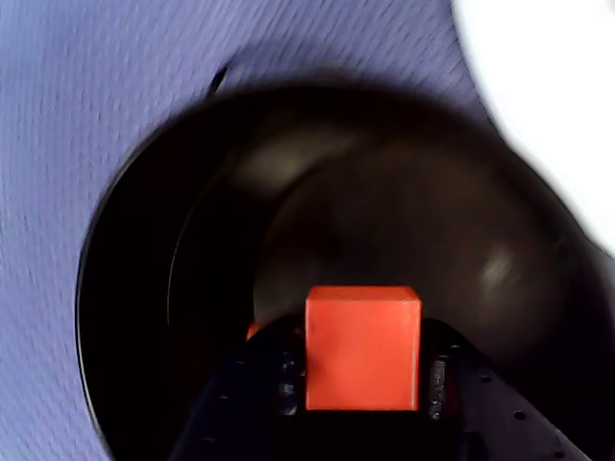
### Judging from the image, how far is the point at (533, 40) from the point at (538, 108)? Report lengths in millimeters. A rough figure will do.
27 mm.

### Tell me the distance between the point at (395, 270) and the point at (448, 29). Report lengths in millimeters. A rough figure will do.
98 mm.

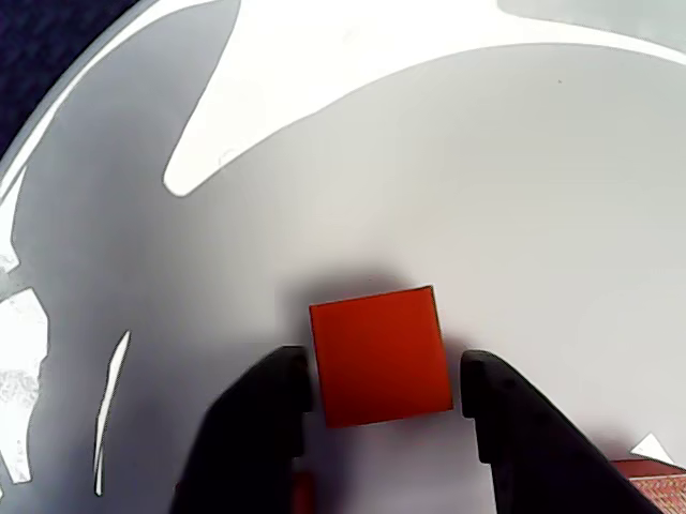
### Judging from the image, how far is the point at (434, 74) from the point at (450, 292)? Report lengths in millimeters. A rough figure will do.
44 mm.

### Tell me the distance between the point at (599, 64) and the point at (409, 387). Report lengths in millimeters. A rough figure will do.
78 mm.

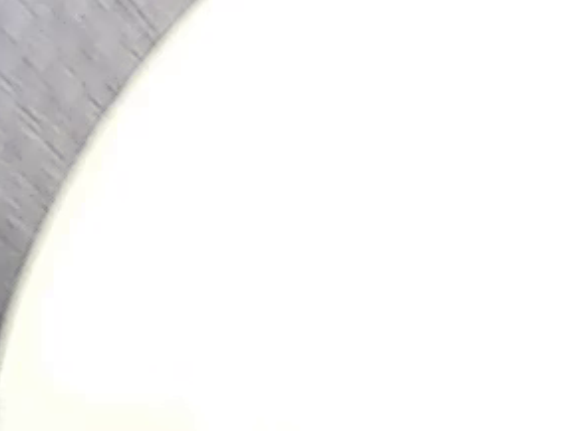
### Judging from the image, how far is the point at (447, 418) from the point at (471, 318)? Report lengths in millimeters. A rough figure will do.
17 mm.

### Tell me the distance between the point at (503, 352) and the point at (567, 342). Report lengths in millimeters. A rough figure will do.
11 mm.

